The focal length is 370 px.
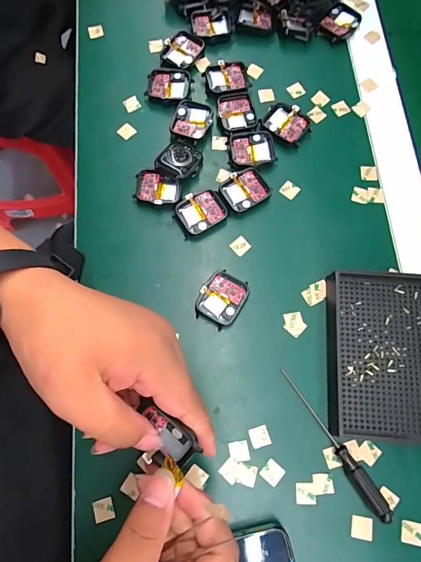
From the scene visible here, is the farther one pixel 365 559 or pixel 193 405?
pixel 365 559

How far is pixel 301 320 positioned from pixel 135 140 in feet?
0.801

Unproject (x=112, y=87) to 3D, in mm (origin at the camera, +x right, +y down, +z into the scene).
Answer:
(-106, -208, 399)

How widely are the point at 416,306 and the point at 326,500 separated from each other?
0.177 m

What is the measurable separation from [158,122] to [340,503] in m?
0.384

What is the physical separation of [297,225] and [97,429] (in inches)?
10.08

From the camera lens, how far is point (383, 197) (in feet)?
1.208

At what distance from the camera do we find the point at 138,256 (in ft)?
1.135

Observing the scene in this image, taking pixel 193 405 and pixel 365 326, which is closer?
pixel 193 405

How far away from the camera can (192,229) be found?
34.6 centimetres

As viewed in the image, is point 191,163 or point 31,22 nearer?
point 191,163

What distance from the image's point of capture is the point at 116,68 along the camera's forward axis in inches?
16.11

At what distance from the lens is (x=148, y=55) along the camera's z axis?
1.352 ft

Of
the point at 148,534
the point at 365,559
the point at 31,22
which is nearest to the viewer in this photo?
the point at 148,534

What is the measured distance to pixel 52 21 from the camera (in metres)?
0.640

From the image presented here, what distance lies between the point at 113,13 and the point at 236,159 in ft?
0.769

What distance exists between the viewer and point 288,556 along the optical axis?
0.266 m

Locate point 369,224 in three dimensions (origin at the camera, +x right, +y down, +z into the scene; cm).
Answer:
(15.2, -5.3, 36.2)

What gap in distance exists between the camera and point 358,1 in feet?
1.442

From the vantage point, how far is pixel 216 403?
1.007 feet

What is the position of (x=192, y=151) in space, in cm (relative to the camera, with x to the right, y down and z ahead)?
(-1.8, -12.7, 36.7)

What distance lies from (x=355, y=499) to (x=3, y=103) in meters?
0.736

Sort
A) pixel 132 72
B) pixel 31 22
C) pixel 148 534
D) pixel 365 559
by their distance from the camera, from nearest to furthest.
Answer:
pixel 148 534 → pixel 365 559 → pixel 132 72 → pixel 31 22
